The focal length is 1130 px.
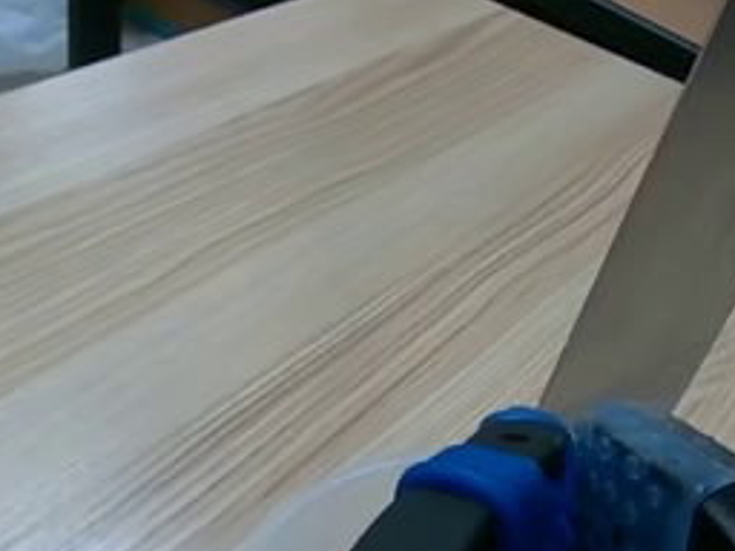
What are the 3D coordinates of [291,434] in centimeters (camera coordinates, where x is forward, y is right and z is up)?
(36.4, -2.4, -5.2)

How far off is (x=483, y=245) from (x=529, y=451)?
14.64 inches

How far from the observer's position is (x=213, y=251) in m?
0.444

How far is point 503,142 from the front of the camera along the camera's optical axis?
1.840 ft

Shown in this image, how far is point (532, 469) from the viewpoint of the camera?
0.106 m

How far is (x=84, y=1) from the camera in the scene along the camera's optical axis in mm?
1495

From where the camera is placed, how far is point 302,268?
444 millimetres

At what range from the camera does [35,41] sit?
203.5cm

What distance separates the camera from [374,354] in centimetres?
40.5

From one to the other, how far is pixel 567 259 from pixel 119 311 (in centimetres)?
18.8

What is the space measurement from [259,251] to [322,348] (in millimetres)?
62

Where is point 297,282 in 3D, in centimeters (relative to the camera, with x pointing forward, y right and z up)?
(43.6, -2.6, -0.4)

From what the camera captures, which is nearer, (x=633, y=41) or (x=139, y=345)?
(x=139, y=345)

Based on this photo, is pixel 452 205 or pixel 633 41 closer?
pixel 452 205

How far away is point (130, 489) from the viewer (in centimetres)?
33.6

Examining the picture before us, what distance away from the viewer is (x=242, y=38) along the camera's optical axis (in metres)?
0.608

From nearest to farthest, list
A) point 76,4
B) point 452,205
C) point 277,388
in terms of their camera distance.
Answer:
1. point 277,388
2. point 452,205
3. point 76,4

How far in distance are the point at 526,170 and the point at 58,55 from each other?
1.650 m

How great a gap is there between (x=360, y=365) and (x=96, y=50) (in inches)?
48.48

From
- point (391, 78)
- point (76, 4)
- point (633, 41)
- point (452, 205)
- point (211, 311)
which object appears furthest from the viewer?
point (76, 4)

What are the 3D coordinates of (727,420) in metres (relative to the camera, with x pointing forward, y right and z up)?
(0.403, 0.133, -0.053)

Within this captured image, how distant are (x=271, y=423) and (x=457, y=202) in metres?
0.174
